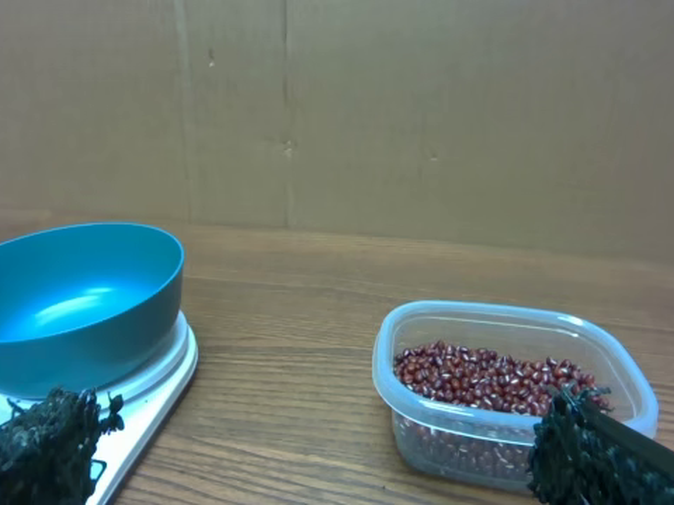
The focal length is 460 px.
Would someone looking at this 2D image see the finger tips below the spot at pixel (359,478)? No.
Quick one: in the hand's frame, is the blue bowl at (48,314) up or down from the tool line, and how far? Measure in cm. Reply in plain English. Move 13.4cm down.
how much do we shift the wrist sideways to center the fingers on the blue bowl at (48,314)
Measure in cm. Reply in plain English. Just about 23.0cm to the left.
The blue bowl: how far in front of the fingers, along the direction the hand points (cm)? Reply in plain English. Estimated 24.6cm.
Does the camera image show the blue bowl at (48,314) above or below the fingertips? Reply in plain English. In the camera image, the blue bowl at (48,314) is above the fingertips.
